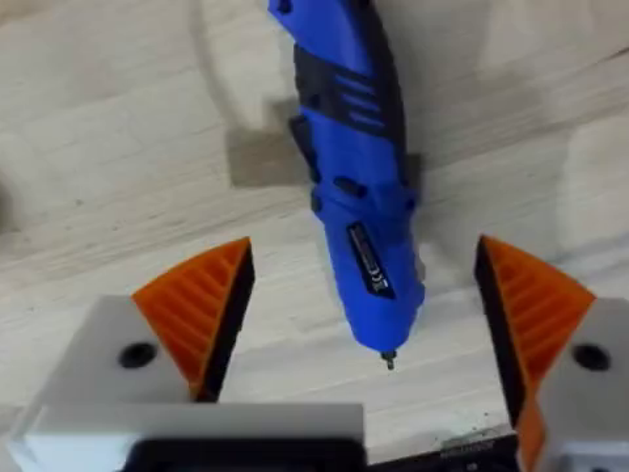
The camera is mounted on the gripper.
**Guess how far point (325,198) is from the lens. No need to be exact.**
24 cm

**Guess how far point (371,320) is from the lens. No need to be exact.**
27 cm

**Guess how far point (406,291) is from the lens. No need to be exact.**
26 cm

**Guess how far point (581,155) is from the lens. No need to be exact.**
26 cm

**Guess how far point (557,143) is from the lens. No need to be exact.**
25 cm

